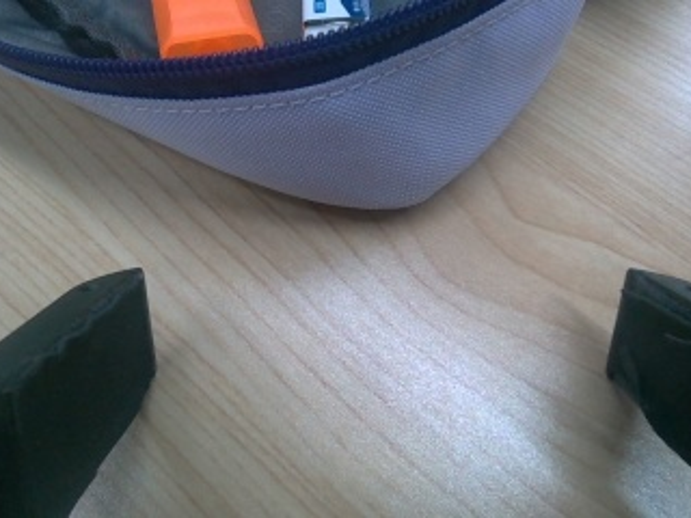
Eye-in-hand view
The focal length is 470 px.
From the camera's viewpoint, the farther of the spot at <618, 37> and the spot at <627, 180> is the spot at <618, 37>.
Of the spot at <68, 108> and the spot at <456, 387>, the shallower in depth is the spot at <456, 387>.
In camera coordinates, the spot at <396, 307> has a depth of ten centimetres.
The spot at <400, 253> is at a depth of eleven centimetres.
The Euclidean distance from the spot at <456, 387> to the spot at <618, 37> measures twelve centimetres.
